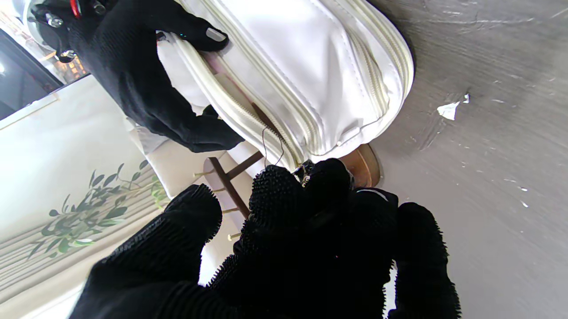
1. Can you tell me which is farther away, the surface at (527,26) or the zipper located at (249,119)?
The zipper located at (249,119).
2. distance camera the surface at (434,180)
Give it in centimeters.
Approximately 21.1 cm.
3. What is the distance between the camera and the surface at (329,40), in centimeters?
Approximately 15.8 cm.
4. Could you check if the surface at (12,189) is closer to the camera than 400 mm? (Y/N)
N.
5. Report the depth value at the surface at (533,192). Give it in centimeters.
Approximately 14.2 cm.
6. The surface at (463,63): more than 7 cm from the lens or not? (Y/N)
Y.
